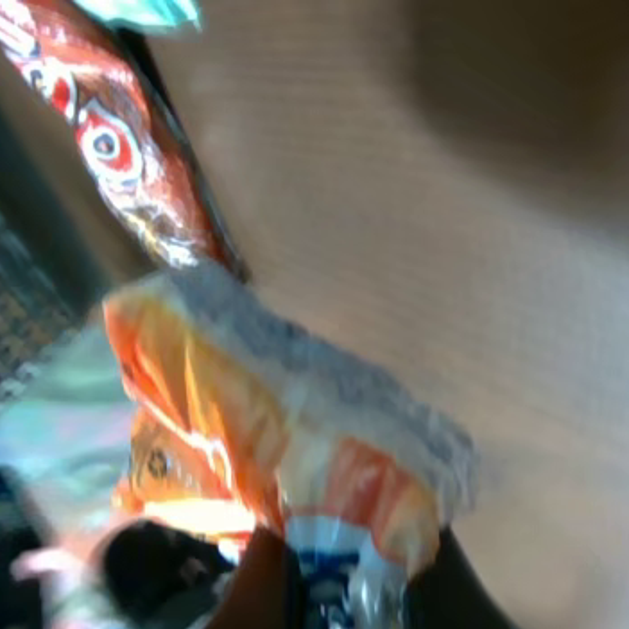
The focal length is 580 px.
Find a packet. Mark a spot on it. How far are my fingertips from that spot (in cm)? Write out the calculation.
Where the fingertips would meet: at (332, 533), depth: about 9.5 cm
Packet: at (344, 463), depth: about 7.2 cm
Ahead = object depth - fingertip depth = 7.2 - 9.5 = -2.3 cm
Right of the fingertips: about 0.2 cm
Down from the fingertips: about -1.7 cm
Total distance = sqrt(ahead^2 + right^2 + down^2) = sqrt((-2.3)^2 + 0.2^2 + (-1.7)^2) = 2.9 cm
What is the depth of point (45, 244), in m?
0.460
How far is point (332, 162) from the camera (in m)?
0.159
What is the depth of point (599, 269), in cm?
11.5
